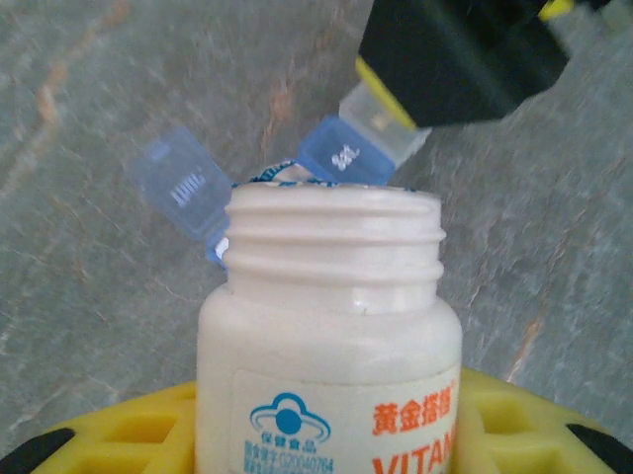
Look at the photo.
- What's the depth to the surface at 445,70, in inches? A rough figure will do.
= 5
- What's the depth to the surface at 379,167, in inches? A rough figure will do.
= 7
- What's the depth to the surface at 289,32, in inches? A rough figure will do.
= 8
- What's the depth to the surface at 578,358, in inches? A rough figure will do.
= 7
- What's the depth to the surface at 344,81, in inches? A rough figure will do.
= 8
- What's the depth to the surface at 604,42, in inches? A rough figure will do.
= 9
